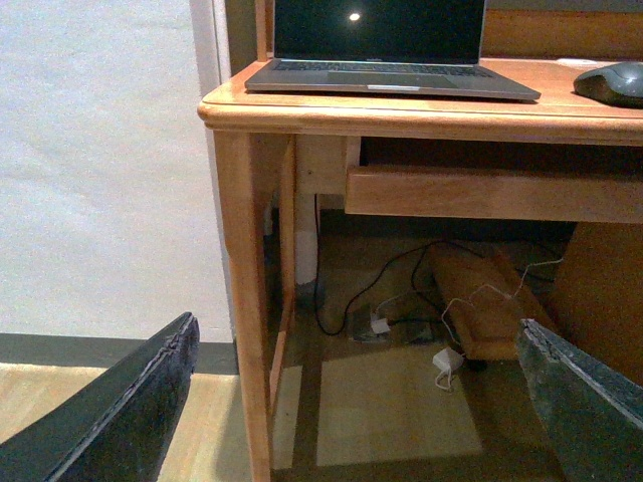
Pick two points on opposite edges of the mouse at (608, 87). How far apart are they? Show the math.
Actual size ≈ 3.9 cm
Edge pixels: (608, 65), (608, 103)
Apparent size = 103 - 65 = 38 px
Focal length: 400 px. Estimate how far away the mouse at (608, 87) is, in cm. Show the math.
Depth = focal length × actual size / apparent size = 400 × 3.9 / 38 = 41.1 cm
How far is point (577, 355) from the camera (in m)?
0.084
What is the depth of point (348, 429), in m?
0.881
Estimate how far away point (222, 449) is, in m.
0.832
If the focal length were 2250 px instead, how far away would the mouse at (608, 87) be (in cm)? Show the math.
Depth = focal length × actual size / apparent size = 2250 × 3.9 / 38 = 230.9 cm
